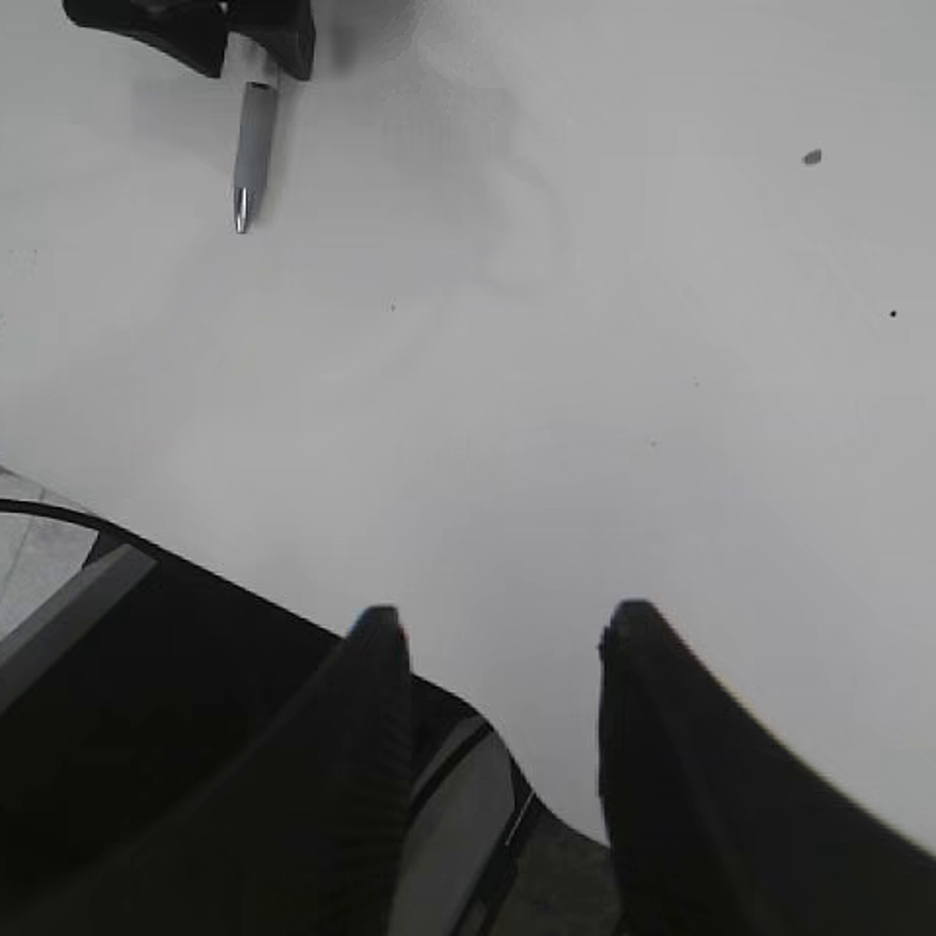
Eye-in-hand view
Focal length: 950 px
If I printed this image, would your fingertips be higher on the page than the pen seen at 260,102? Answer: No.
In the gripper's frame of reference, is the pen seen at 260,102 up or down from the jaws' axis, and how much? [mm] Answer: The gripper's vertical error to the pen seen at 260,102, expressed in its own frame, is 36 mm up.
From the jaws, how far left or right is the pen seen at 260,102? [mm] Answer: The TCP must translate sideways to align with the pen seen at 260,102, by 85 mm left.
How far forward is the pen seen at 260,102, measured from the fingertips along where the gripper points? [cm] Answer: The remaining forward travel before the fingers are even with the pen seen at 260,102 is 28.7 cm.
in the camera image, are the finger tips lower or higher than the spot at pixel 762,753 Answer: The finger tips are higher in the camera image.
